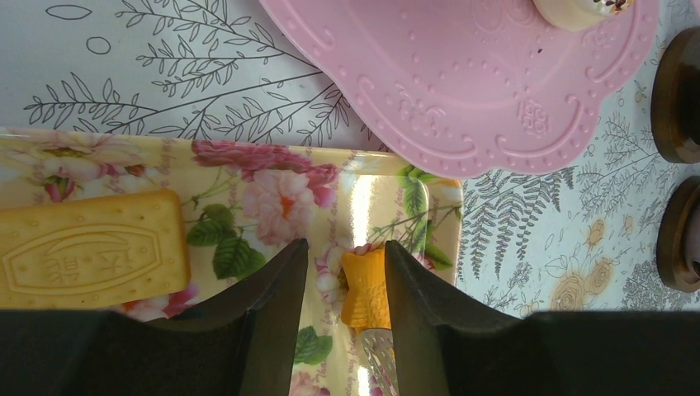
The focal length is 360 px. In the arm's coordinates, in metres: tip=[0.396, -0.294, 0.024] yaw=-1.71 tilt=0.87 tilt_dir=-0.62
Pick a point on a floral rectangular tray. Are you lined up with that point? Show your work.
Floral rectangular tray: pixel (351, 200)
Going straight down, the gripper lands at: (335, 240)
Error right in the image ≈ 0.008 m
Error up in the image ≈ 0.017 m
Image right, in the arm's axes = (cos(yaw), sin(yaw)) = (cos(-1.71), sin(-1.71)) = (-0.139, -0.990)
Image up, in the arm's axes = (-sin(yaw), cos(yaw)) = (0.990, -0.139)
Move = error right × image right + error up × image up = 0.008 × (-0.139, -0.990) + 0.017 × (0.990, -0.139) = (0.016, -0.010) m
Goal = tip + move = (0.396, -0.294) + (0.016, -0.010) = (0.412, -0.304) m
Distance to move = √(0.016² + (-0.010)²) = 0.019 m
Lined up (within 0.02 m)? 0.019 < 0.02, so yes
